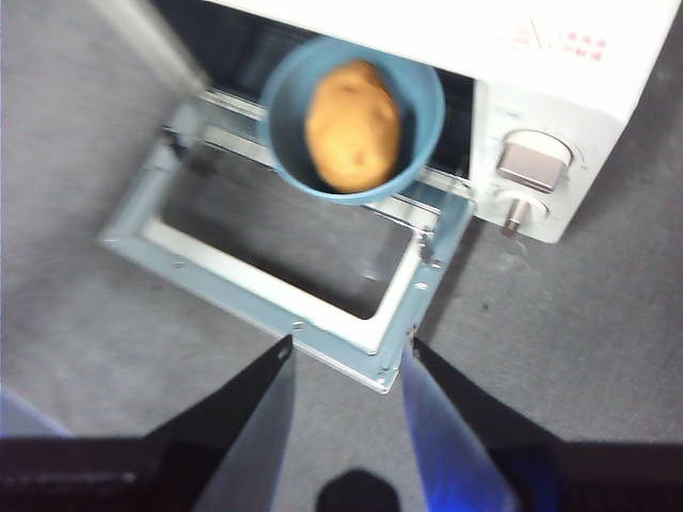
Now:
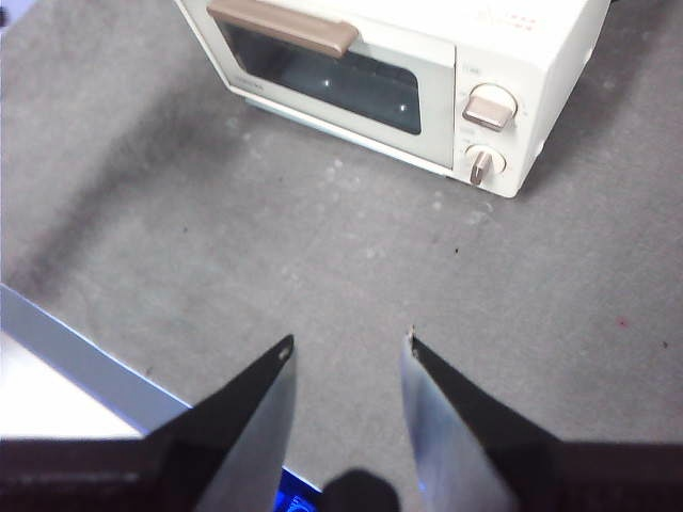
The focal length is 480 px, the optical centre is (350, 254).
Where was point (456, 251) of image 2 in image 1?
[485, 307]
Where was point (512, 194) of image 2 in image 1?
[555, 240]
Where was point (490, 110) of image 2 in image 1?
[535, 165]
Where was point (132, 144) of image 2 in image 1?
[89, 180]
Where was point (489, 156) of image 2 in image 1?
[527, 204]
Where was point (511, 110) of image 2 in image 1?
[564, 163]
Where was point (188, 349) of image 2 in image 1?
hidden
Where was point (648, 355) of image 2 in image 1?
out of view
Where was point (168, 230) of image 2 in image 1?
[137, 289]
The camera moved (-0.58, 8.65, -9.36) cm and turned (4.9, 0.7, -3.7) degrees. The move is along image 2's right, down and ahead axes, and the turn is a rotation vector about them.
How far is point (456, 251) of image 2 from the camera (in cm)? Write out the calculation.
Match in image 1: (485, 307)
Lens distortion: small
With the camera's turn undone = (485, 307) rotated by (-4.9, -0.7, 3.7) degrees = (475, 357)
Shift in y = 357 − 251 = 106 px
Pixels from centre = 357 − 254 = 103 px
Depth = (focal length × move down − pixels from centre × move ahead) / shift = (480 × 8.65 − 103 × (-9.36)) / 106 = (4152 − (-964.08)) / 106 = 5116.08 / 106 = 48.3 cm
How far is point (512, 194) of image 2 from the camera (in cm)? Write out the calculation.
Match in image 1: (555, 240)
Lens distortion: small
With the camera's turn undone = (555, 240) rotated by (-4.9, -0.7, 3.7) degrees = (548, 294)
Shift in y = 294 − 194 = 100 px
Pixels from centre = 294 − 254 = 40 px
Depth = (focal length × move down − pixels from centre × move ahead) / shift = (480 × 8.65 − 40 × (-9.36)) / 100 = (4152 − (-374.4)) / 100 = 4526.4 / 100 = 45.3 cm
